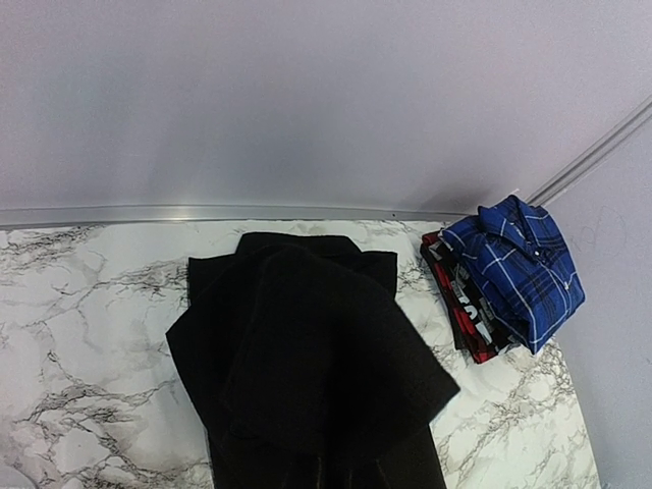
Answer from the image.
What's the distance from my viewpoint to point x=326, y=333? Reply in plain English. In this image, the depth of point x=326, y=333 is roughly 8.3 centimeters.
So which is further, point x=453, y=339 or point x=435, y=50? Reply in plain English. Comparing point x=453, y=339 with point x=435, y=50, the object at greater depth is point x=453, y=339.
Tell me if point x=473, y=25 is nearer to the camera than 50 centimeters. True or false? true
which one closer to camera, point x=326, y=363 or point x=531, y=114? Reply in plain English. Between point x=326, y=363 and point x=531, y=114, the one closer to the camera is point x=326, y=363.
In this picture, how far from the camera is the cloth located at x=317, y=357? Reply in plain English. The cloth located at x=317, y=357 sits 8.3 centimeters from the camera.
